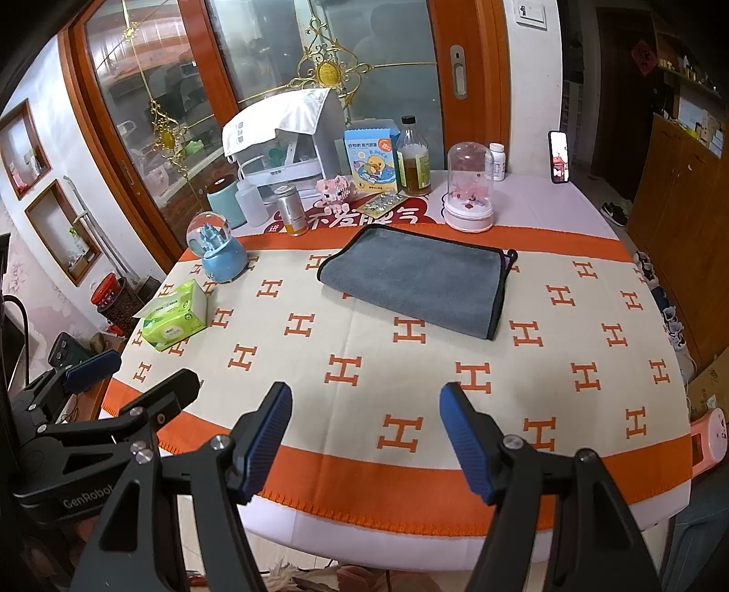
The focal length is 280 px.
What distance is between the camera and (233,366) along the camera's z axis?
0.41 meters

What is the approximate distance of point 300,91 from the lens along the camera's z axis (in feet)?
1.72

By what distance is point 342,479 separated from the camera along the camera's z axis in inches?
11.16

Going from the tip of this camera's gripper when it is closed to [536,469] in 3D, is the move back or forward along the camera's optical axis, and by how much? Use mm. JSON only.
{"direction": "back", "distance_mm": 66}

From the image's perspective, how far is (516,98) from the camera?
49.5 centimetres

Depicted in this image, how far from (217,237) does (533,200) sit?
28.93 inches

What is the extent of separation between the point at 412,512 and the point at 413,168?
2.099 ft

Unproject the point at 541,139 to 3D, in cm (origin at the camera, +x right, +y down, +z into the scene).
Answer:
(50.5, -49.8, 56.4)

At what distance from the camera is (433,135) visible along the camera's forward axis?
682 mm

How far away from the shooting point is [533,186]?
0.61 metres

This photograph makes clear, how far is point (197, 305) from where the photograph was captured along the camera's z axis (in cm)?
46.5

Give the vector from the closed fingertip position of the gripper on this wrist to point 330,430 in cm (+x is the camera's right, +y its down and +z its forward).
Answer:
(-4.5, 11.0, 19.6)

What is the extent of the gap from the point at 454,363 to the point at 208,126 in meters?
1.10

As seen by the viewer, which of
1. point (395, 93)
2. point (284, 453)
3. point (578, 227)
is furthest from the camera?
point (395, 93)

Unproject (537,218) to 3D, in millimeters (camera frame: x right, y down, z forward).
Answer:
(387, -212, 515)

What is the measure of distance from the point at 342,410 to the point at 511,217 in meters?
0.52

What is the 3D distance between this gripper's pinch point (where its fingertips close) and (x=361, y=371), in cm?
24.5

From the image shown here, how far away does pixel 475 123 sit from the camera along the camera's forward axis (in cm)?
59.8

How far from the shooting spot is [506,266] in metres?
0.43

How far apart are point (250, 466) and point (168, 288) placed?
71.3 cm

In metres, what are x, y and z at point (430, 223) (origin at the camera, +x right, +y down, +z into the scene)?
(0.135, -0.186, 0.550)

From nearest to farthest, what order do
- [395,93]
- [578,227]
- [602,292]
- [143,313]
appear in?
[602,292] → [143,313] → [578,227] → [395,93]

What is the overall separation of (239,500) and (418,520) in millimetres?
263

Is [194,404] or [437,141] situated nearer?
[194,404]

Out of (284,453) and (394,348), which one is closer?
(284,453)

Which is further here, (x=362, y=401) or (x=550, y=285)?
(x=550, y=285)

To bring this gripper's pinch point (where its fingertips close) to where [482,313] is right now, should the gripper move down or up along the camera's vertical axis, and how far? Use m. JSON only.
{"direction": "up", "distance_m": 0.037}
